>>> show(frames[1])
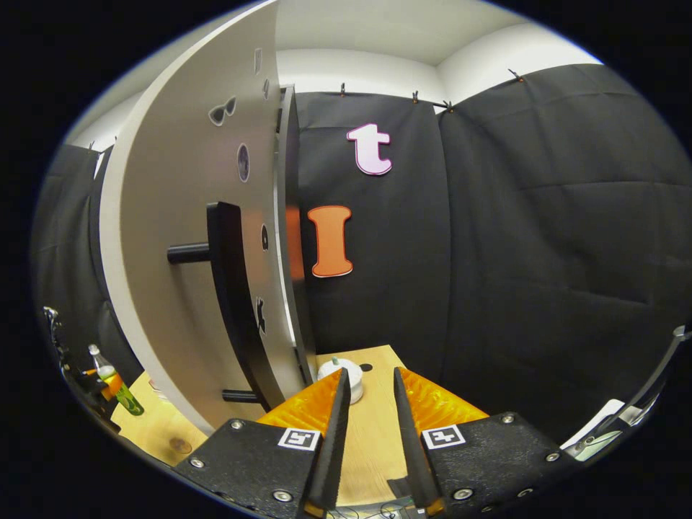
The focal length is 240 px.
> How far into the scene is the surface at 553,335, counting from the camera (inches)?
The camera is separated from the surface at 553,335 by 19 inches.
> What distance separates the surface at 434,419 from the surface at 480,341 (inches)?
The estimated distance from the surface at 480,341 to the surface at 434,419 is 36 inches.
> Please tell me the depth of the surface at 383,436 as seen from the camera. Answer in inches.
Measured from the camera, the surface at 383,436 is 17 inches away.
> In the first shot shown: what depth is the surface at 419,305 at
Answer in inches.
The scene depth at the surface at 419,305 is 36 inches.
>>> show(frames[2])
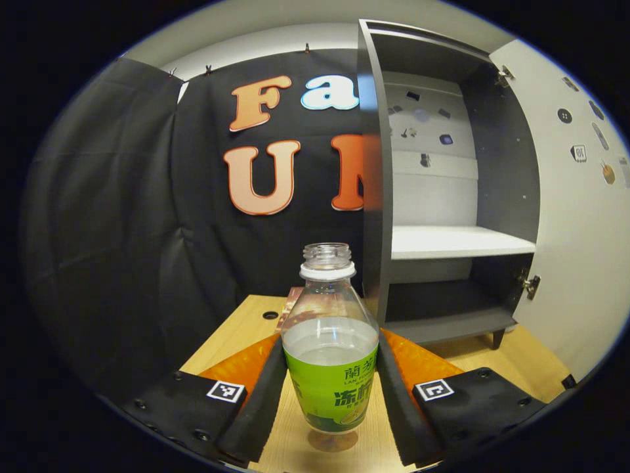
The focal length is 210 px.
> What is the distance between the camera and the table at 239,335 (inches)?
Seen from the camera, the table at 239,335 lies at a depth of 21 inches.
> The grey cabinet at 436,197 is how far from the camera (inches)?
Measured from the camera, the grey cabinet at 436,197 is 21 inches away.
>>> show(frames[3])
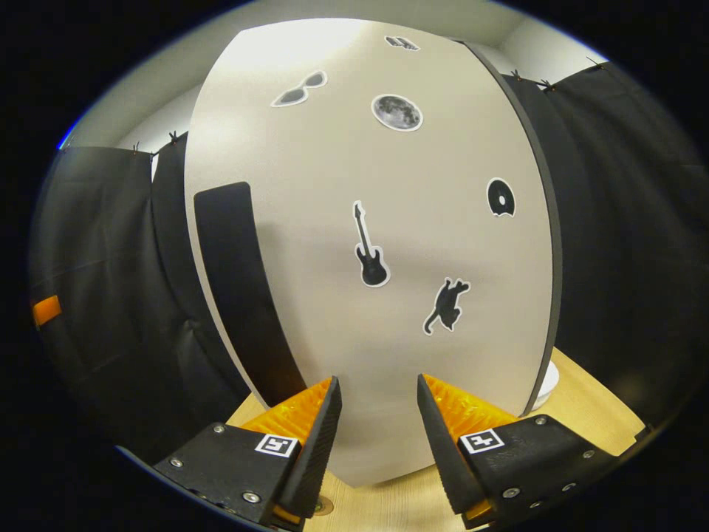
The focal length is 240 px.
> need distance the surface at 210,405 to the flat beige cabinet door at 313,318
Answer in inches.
The distance separating the surface at 210,405 and the flat beige cabinet door at 313,318 is roughly 37 inches.
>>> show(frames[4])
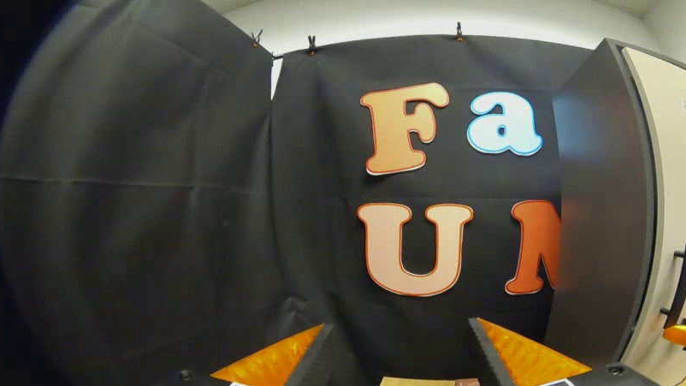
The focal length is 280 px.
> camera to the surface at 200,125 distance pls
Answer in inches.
In camera coordinates, the surface at 200,125 has a depth of 24 inches.
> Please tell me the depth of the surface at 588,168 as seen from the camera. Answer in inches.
The picture puts the surface at 588,168 at a depth of 14 inches.
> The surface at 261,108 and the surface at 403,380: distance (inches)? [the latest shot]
The distance separating the surface at 261,108 and the surface at 403,380 is roughly 44 inches.
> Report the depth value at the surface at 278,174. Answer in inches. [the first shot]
The surface at 278,174 is at a depth of 15 inches.
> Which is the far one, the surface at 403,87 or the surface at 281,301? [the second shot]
Measured from the camera, the farther of the surface at 403,87 and the surface at 281,301 is the surface at 281,301.
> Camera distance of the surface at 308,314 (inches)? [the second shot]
The surface at 308,314 is at a depth of 4 inches.
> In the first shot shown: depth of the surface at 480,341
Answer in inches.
From the lens, the surface at 480,341 is about 31 inches away.
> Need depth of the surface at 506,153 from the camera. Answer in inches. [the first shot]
The distance from the camera to the surface at 506,153 is 23 inches.
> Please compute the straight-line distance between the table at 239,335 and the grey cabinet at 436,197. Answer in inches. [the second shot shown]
The actual distance between the table at 239,335 and the grey cabinet at 436,197 is close to 30 inches.
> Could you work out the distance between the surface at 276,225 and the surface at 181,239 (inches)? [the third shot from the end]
As the crow flies, the surface at 276,225 to the surface at 181,239 is 18 inches.
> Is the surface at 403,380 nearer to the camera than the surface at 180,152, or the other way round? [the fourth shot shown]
From the camera's viewpoint, the closer of the surface at 180,152 and the surface at 403,380 is the surface at 180,152.
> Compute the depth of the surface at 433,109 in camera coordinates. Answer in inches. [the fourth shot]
From where the picture was taken, the surface at 433,109 is about 31 inches away.
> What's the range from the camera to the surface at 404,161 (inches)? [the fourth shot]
The surface at 404,161 lies at roughly 31 inches from the camera.
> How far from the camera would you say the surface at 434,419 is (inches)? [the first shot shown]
Measured from the camera, the surface at 434,419 is 3 inches away.
